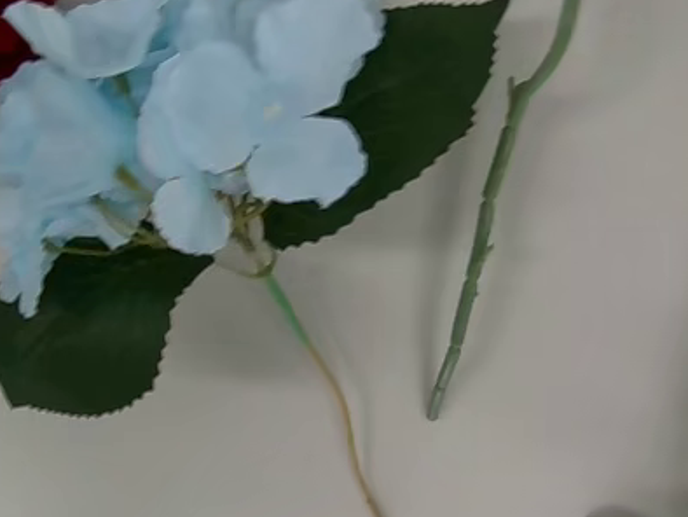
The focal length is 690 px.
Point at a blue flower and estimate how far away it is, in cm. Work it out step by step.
Location: (105, 37)
Edges: (87, 6), (103, 77)
Apparent size = √((103 − 87)² + (77 − 6)²) = 73 px
Real size ≈ 2.1 cm
Depth = focal length × real size ÷ apparent size = 690 × 2.1 ÷ 73 = 19.8 cm
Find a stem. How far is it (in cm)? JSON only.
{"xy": [271, 282], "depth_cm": 31.6}
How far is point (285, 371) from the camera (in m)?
0.349
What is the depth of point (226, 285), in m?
0.328
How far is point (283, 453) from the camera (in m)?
0.384
